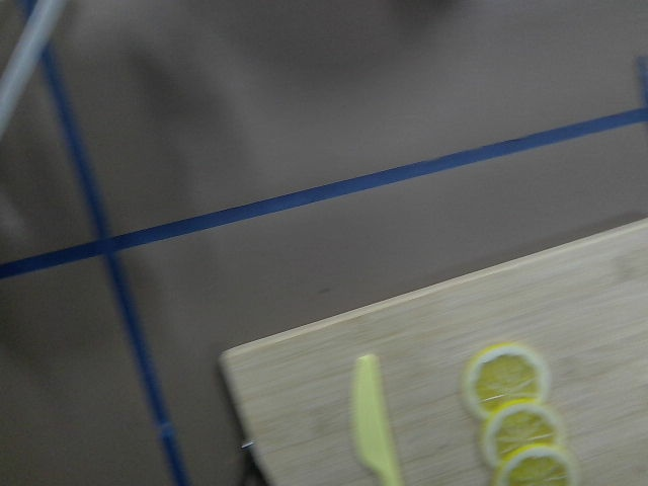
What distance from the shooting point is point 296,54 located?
31.8cm

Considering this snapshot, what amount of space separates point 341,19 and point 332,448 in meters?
0.29

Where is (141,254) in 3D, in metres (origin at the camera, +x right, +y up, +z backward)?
(-0.122, -0.006, -0.314)

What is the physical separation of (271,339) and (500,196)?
0.617 feet

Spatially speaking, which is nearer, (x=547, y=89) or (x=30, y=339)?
(x=30, y=339)

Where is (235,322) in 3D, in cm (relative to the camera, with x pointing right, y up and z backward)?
(-6.0, -5.2, -31.9)

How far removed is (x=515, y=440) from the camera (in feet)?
1.07

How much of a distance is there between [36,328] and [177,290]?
3.74 inches

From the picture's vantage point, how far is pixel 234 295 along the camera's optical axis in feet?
1.05

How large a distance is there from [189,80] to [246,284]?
0.462 feet

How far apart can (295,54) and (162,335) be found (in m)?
0.21

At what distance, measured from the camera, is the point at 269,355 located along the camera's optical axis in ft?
1.01

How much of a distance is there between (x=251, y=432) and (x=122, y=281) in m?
0.13

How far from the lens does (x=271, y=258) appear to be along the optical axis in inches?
12.64

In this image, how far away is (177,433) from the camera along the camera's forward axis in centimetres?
31.7

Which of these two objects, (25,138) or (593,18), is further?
(593,18)

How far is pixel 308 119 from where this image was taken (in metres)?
0.32

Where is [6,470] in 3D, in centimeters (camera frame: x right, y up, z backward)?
(-21.2, -15.0, -31.1)

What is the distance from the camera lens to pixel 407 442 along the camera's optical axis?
319 millimetres

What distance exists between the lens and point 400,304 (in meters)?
0.32
